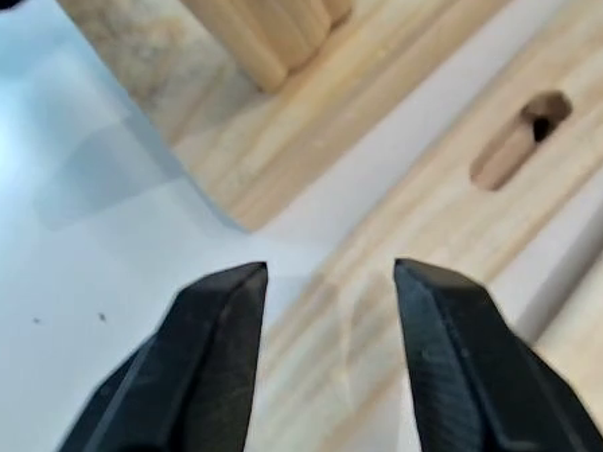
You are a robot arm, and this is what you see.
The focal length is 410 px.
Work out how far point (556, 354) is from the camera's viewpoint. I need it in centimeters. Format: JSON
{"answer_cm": 10.0}
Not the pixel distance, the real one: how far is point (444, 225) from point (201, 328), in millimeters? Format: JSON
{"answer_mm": 79}
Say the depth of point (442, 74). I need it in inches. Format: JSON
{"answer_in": 5.6}
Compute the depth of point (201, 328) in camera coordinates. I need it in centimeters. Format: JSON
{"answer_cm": 6.6}
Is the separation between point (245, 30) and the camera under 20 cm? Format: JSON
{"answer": true}
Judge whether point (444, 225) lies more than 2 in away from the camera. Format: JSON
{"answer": true}
